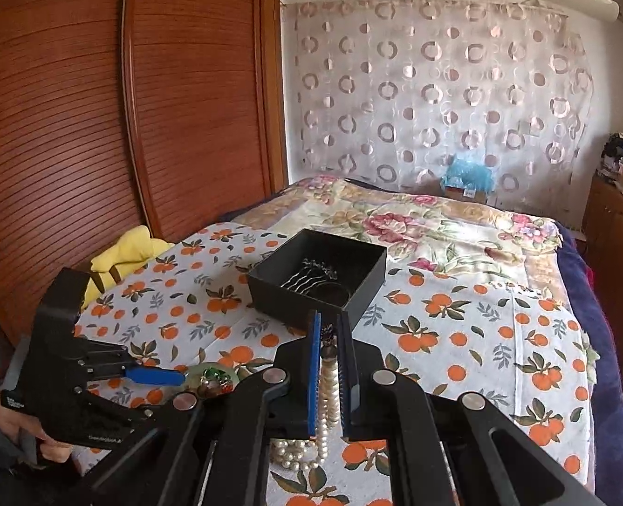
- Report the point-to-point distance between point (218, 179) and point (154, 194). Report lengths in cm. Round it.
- roughly 34cm
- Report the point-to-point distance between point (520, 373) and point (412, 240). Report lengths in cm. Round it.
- roughly 86cm
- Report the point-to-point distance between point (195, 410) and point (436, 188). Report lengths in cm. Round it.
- roughly 219cm
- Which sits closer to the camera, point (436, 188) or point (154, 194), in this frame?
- point (154, 194)
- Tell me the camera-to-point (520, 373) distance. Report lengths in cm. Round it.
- roughly 23cm
